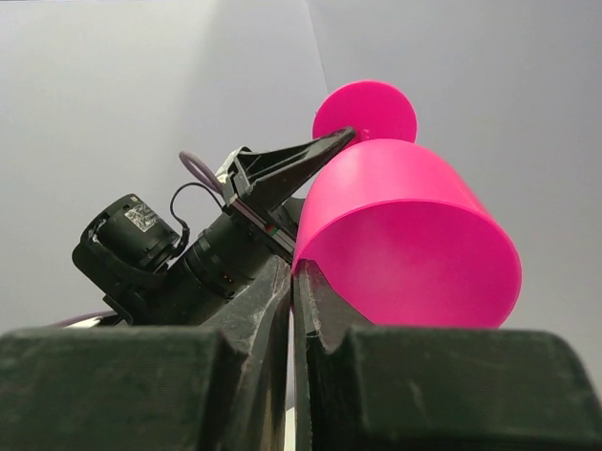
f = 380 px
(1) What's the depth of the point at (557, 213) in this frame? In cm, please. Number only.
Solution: 57.6
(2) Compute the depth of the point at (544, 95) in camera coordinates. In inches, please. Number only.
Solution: 21.0
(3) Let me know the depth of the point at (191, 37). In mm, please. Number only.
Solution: 749
